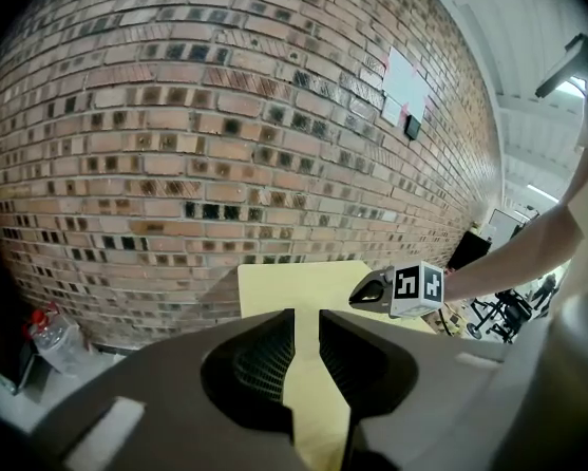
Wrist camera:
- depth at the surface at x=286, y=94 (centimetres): 34.8
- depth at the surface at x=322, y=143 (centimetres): 45.1
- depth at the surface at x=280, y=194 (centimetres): 49.1
